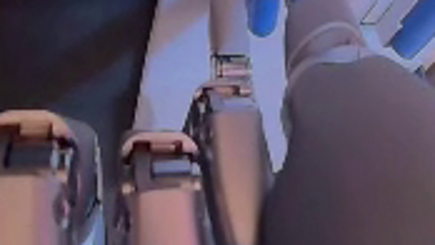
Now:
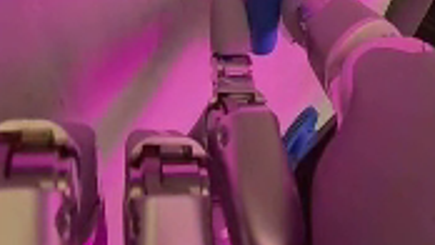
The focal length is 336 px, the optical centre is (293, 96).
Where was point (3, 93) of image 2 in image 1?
out of view
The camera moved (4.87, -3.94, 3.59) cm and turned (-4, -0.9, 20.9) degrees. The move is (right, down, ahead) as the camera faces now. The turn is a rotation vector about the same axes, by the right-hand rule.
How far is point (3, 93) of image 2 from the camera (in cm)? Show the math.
Match in image 1: out of view, so can't triangulate
Depth ~ 8.0 cm
